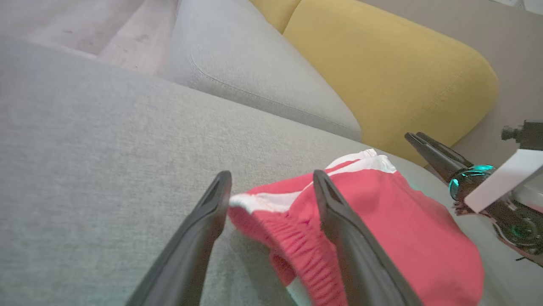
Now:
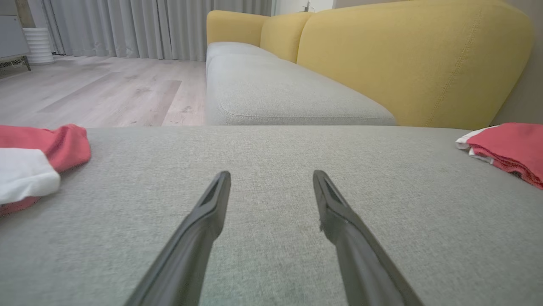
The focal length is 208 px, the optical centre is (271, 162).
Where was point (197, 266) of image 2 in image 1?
on the gripper
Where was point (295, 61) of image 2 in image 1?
[282, 31]
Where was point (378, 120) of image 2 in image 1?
[348, 129]
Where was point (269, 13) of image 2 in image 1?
out of view
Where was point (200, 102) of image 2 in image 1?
[162, 36]
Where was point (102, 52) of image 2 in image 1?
out of view
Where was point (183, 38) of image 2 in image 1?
out of view
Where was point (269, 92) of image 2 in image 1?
[252, 61]
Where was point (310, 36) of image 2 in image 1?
[306, 12]
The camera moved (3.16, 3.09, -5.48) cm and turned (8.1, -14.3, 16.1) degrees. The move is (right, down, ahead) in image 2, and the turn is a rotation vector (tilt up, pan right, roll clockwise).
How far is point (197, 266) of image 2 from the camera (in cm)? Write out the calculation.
In image 1: it moves with the camera, so can't triangulate
Estimated depth ≈ 6.6 cm
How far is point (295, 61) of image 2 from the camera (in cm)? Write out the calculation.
In image 1: (282, 31)
Lens distortion: small
Corrected for the turn = (282, 31) rotated by (-8.1, 14.3, -16.1) degrees = (301, 61)
Disparity in x = 301 - 295 = 6 px, too small to triangulate
Estimated depth ≈ 153.1 cm
